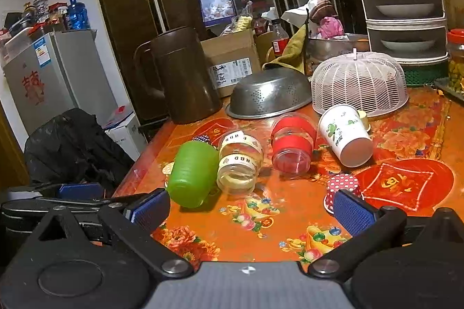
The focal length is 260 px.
Query: If the green plastic cup at (193, 177) were in the middle of the frame, which direction, right or left, would the camera turn to put the white paper cup at (342, 129) there instead?
Result: Right
Query: Which side of the white paper cup at (342, 129) needs a block so the green plastic cup at (193, 177) can't slide sideways into it, right or left, from the camera's view?
Result: Left
Query: If the image is covered over from the bottom upward, is the white paper cup at (342, 129) hidden before the green plastic cup at (193, 177)?
Result: No
Query: If the photo is trimmed a little at a time from the top, which of the green plastic cup at (193, 177) or the white paper cup at (342, 129) gets cut off first?
Result: The white paper cup
